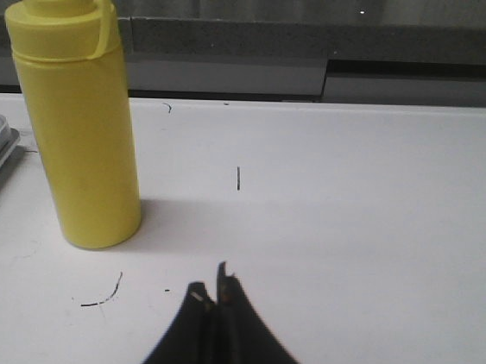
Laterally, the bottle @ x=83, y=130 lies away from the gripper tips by 7.9 centimetres to the left.
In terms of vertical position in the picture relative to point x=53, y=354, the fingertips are further up.
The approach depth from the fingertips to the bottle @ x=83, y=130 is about 15.7 centimetres.
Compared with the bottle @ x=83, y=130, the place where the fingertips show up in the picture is lower.
